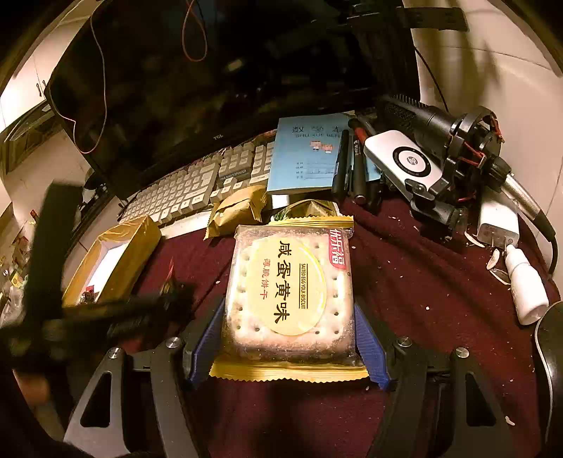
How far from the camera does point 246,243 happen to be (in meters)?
0.13

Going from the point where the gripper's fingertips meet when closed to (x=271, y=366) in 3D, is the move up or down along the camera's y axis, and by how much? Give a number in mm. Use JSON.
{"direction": "down", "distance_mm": 25}

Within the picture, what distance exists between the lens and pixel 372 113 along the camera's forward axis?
26.9cm

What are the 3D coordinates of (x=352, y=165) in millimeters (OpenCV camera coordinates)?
(71, -83, 219)

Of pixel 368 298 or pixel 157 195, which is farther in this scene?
pixel 157 195

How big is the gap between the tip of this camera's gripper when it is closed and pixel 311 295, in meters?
0.03

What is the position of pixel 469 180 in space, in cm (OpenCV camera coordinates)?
(14.3, -4.8, 12.1)

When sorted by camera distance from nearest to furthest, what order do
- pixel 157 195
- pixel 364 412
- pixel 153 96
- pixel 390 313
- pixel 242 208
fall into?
pixel 364 412 < pixel 390 313 < pixel 242 208 < pixel 153 96 < pixel 157 195

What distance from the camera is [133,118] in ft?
0.94

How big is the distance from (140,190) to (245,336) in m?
0.50

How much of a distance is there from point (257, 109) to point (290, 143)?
10.6cm

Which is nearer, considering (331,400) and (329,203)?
(331,400)

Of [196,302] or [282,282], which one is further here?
[196,302]

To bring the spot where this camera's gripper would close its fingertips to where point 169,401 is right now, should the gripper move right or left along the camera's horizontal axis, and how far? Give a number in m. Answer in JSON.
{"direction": "left", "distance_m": 0.035}

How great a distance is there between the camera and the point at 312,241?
4.94 inches

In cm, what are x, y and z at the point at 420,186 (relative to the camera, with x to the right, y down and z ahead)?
(9.0, -3.7, 12.4)

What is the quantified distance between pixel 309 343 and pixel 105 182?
613mm

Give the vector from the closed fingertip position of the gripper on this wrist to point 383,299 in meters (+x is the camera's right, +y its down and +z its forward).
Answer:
(0.063, 0.002, 0.003)

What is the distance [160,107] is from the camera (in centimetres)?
28.3

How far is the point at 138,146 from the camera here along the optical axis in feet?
1.12

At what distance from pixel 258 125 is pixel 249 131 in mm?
21

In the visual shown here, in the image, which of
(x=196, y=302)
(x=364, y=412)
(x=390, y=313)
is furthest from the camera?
(x=196, y=302)

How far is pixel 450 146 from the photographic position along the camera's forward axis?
114 millimetres

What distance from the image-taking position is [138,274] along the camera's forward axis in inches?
9.85

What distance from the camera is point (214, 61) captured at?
0.23 metres

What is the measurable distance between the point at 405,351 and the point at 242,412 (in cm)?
11.0

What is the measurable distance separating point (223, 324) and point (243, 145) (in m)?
0.33
